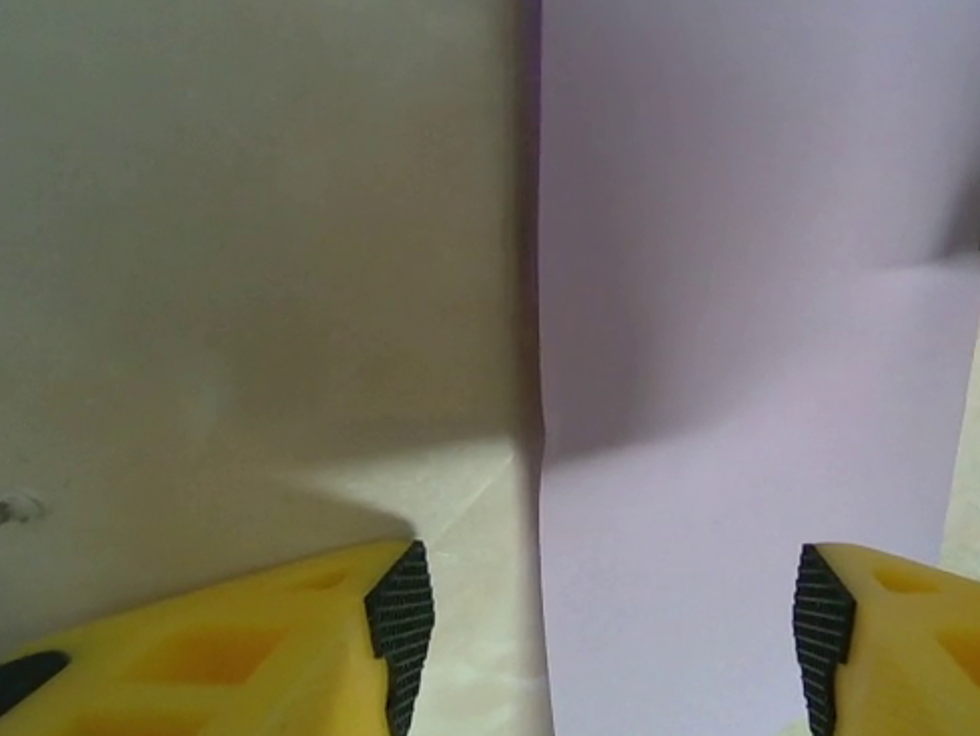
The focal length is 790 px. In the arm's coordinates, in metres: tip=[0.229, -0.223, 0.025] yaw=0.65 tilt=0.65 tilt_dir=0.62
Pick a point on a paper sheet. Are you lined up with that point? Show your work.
Paper sheet: pixel (812, 1)
Where the gripper would land if lowered straight down: (551, 514)
Gap right in the picture ≈ 0.038 m
Gap up in the picture ≈ 0.062 m
Picture right, in the arm's axes = (cos(yaw), sin(yaw)) = (cos(0.65), sin(0.65)) = (0.796, 0.605)
Picture up, in the arm's axes = (-sin(yaw), cos(yaw)) = (-0.605, 0.796)
Move = gap right * picture right + gap up * picture up = 0.038 * (0.796, 0.605) + 0.062 * (-0.605, 0.796) = (-0.007, 0.072) m
Target = tip + move = (0.229, -0.223) + (-0.007, 0.072) = (0.222, -0.151) m
Length of the move = sqrt((-0.007)^2 + 0.072^2) = 0.072 m
Lined up (within 0.02 m)? 0.072 >= 0.02, so no
